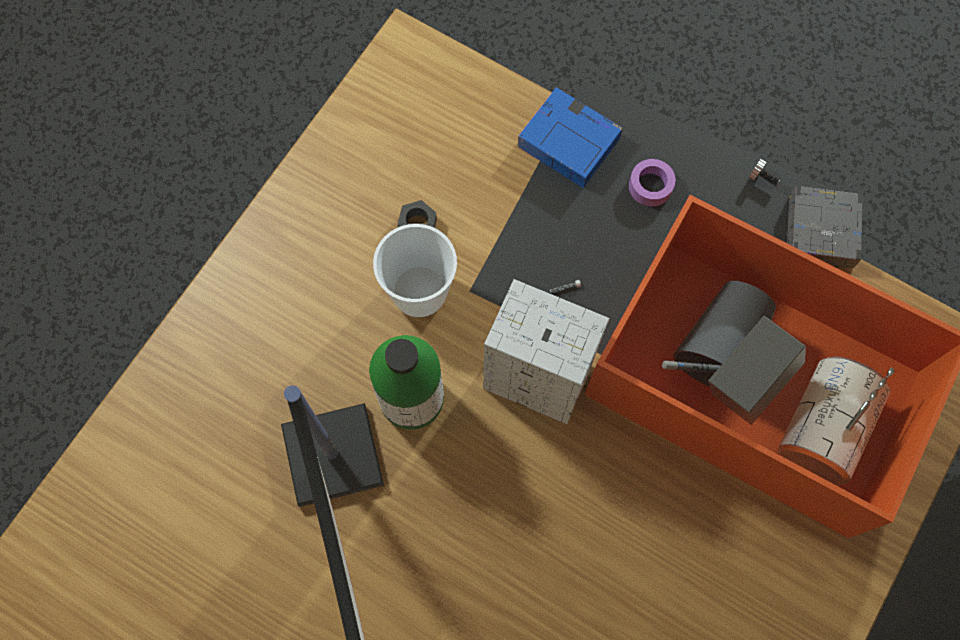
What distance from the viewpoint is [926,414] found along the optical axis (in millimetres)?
1016

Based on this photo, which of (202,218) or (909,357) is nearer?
(909,357)

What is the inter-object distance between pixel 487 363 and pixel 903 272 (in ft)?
3.94

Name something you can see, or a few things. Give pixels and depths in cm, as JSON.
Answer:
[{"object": "box", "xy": [541, 350], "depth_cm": 97.0}]

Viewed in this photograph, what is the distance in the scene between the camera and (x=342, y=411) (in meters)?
1.10

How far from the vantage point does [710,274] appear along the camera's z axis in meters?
1.16

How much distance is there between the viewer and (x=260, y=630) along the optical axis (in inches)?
41.19

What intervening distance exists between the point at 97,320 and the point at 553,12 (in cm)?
104.8

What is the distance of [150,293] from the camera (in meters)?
1.93

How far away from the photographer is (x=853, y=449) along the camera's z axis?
1.03 m

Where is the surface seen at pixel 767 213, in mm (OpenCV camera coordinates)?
(319, -118, 1187)

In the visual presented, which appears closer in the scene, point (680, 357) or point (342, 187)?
point (680, 357)

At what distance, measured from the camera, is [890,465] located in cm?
104.4

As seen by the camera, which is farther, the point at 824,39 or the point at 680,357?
the point at 824,39

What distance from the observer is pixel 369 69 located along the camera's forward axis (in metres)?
1.24

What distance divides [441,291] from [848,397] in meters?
0.41

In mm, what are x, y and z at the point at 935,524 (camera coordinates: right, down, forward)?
(653, 293, 1535)

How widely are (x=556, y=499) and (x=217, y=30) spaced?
54.82 inches
